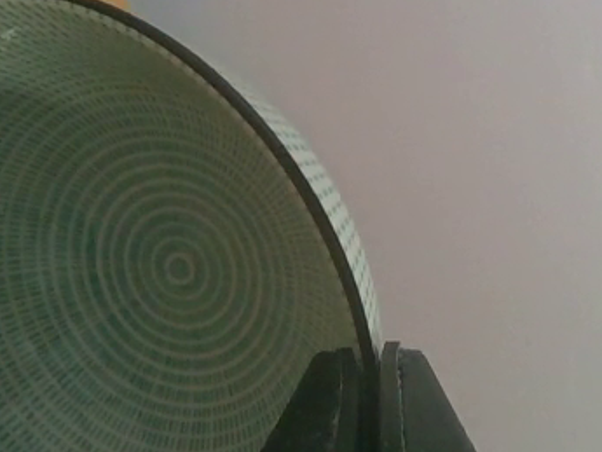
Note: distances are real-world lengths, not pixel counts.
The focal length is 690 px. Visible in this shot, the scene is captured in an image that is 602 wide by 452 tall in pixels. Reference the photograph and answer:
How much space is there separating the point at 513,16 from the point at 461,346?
216mm

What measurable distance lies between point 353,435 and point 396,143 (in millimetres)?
388

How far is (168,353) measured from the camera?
148mm

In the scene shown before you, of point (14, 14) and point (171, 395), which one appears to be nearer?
point (14, 14)

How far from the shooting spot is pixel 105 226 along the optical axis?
0.145m

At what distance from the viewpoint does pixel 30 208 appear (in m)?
0.142

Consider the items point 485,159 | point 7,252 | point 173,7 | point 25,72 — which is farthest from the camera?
point 173,7

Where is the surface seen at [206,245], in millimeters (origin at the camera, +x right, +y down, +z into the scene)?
(-18, 4, 140)

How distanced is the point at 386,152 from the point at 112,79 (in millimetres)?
345

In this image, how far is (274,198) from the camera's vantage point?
124 millimetres

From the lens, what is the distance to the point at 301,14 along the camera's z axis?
46.2cm

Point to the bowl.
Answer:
(72, 292)

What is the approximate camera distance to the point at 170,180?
0.135 meters

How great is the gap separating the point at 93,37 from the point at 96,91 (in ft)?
0.052

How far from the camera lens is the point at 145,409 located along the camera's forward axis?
14.7 cm

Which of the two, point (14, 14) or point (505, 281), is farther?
point (505, 281)

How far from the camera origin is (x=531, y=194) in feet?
1.393

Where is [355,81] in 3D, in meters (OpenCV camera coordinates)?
(0.037, -0.098, 0.455)
